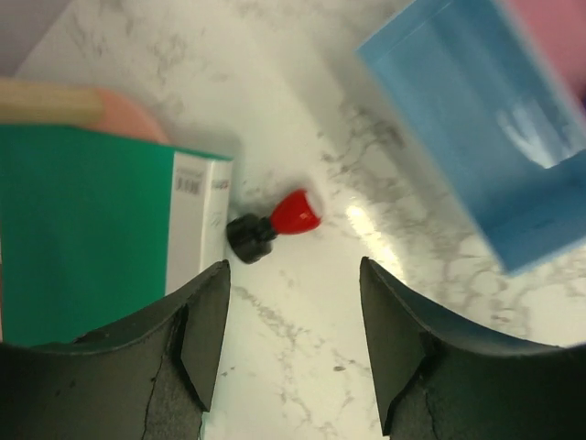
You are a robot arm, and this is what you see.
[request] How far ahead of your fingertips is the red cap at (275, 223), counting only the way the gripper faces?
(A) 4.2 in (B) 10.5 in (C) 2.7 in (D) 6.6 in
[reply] A
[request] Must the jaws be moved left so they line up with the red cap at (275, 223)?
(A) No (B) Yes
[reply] B
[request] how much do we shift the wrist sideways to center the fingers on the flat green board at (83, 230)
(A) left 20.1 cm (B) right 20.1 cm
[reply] A
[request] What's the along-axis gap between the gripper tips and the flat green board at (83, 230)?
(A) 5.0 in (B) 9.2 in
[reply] A
